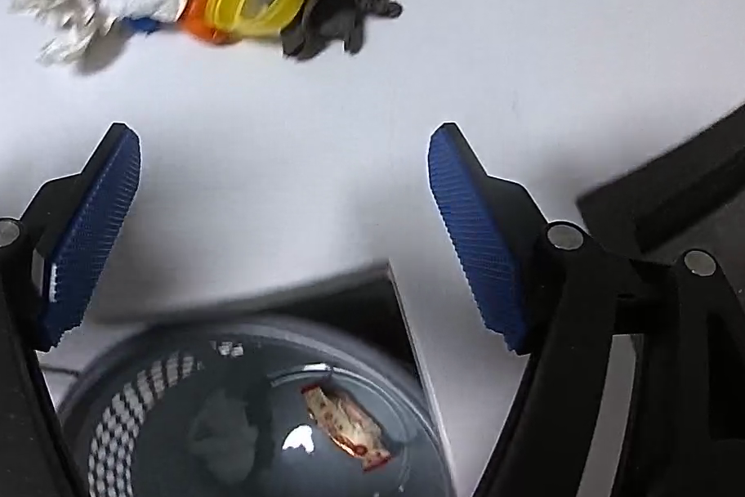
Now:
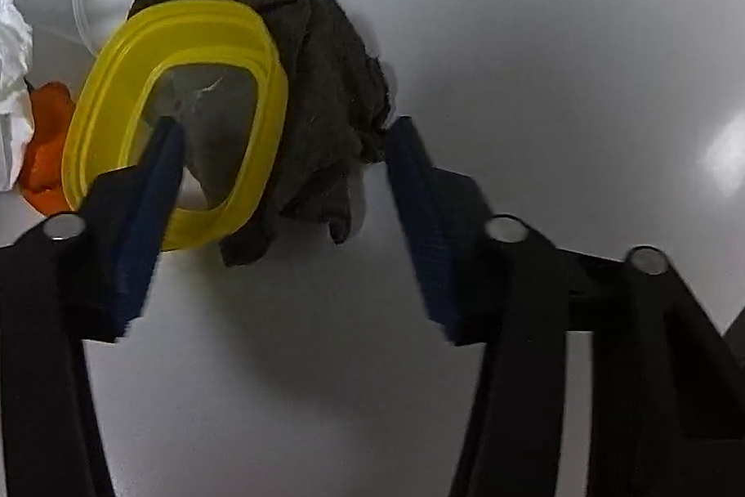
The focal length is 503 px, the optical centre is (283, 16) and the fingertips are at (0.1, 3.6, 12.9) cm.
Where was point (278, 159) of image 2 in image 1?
out of view
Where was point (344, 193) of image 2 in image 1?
[350, 24]
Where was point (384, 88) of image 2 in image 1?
out of view
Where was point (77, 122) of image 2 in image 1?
out of view
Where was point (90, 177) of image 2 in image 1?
[220, 15]
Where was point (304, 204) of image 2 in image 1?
[325, 23]
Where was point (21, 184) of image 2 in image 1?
[183, 16]
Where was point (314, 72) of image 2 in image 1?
out of view
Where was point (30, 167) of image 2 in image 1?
[188, 8]
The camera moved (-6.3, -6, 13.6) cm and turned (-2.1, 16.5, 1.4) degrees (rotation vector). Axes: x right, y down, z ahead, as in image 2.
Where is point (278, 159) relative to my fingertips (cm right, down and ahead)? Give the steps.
In image 1: out of view, so can't triangulate
Depth by eye ≈ 12.7 cm
Right of the camera = (x - centre x) * depth / focal length = (278 - 283) * 12.7 / 503 = -0.1 cm
Down from the camera = (y - centre y) * depth / focal length = (159 - 16) * 12.7 / 503 = 3.6 cm
From the fingertips = (right, down, depth) - fingertips = (-0.1, 3.6, 12.7) - (0.1, 3.6, 12.9) = (-0.2, 0.0, -0.2) cm
Is that point where the fingertips would close? yes
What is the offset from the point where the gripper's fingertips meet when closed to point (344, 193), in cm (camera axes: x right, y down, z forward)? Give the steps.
In image 1: (350, 24)
Lens distortion: small
With the camera's turn undone = (350, 24) rotated by (2.1, -16.5, -1.4) degrees = (204, 6)
Shift in y = 6 - 193 = -187 px
Pixels from centre = 6 - 16 = -10 px
Depth = (focal length * move down - pixels from centre * move ahead) / shift = (503 * (-6) - (-10) * 13.6) / (-187) = (-3018 - (-136)) / (-187) = -2882 / (-187) = 15.4 cm
Right of the camera ≈ 1.9 cm
Down from the camera ≈ 5.7 cm
From the fingertips = (right, down, depth) - fingertips = (1.9, 5.7, 15.4) - (0.1, 3.6, 12.9) = (1.8, 2.1, 2.5) cm
Is that point where the fingertips would close? no
